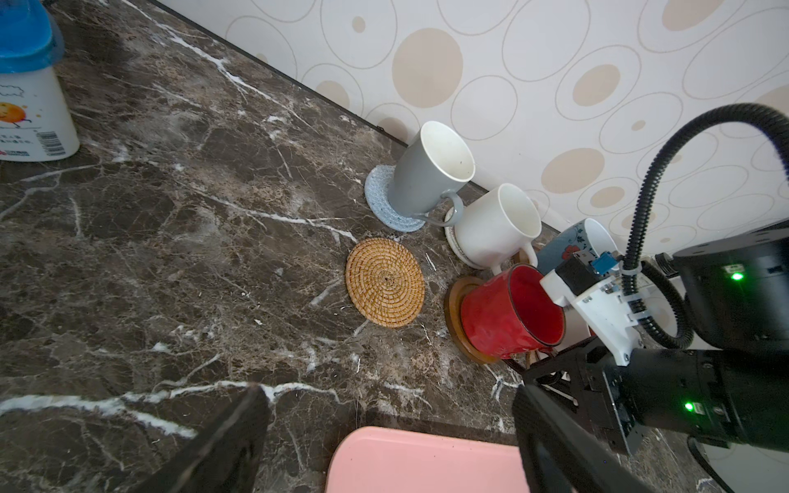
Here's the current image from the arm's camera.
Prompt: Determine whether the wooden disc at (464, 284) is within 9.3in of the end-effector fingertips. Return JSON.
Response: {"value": false}

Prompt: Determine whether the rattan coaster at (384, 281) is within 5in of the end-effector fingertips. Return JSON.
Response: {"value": false}

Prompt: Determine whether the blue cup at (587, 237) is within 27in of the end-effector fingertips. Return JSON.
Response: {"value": true}

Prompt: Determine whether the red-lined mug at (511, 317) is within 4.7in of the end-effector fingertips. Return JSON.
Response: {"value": false}

